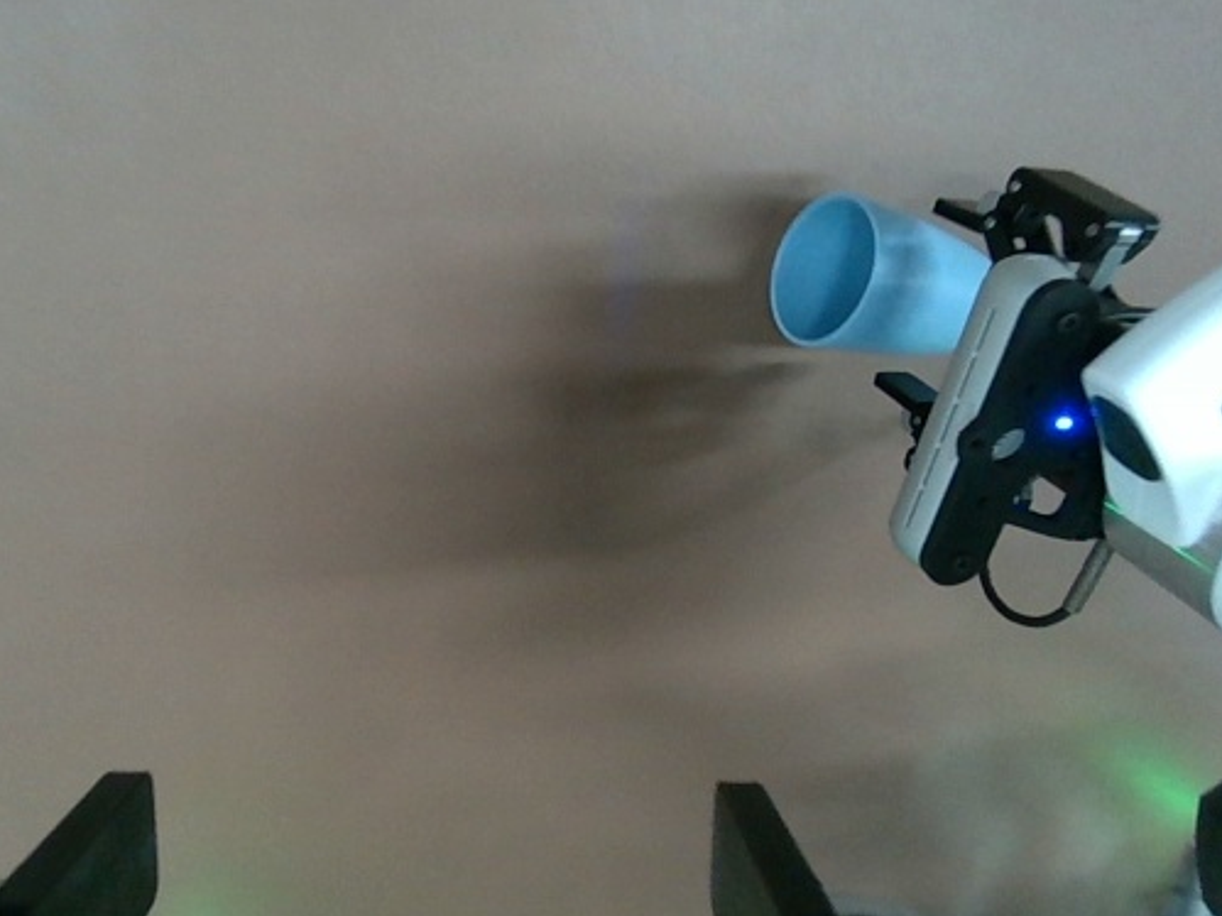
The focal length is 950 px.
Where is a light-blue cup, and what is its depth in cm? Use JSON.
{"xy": [865, 275], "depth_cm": 47.7}
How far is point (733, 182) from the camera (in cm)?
50.0
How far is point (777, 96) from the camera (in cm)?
48.9
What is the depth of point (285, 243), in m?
0.46
